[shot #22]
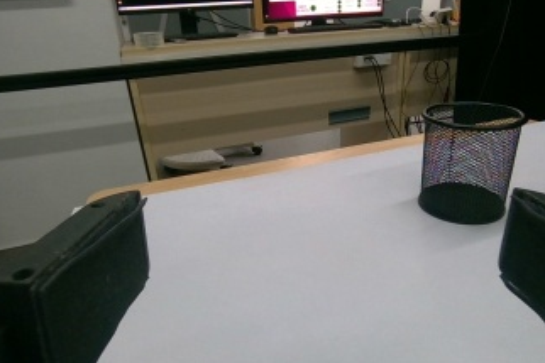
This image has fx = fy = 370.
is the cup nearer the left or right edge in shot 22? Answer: right
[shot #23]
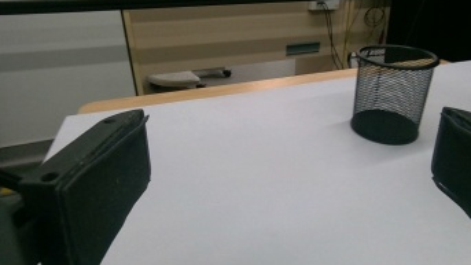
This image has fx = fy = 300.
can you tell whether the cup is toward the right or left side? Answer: right
